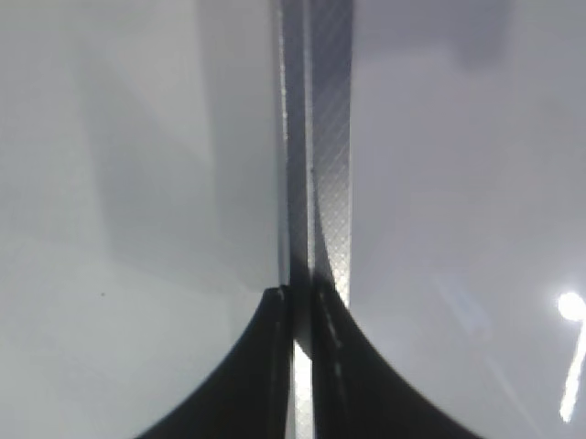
The alignment correction needed for the grey strip at 320,137 in the gripper's own frame is 0.2 inches to the right and 1.9 inches up.
From where the picture was taken, the grey strip at 320,137 is about 4.7 inches away.
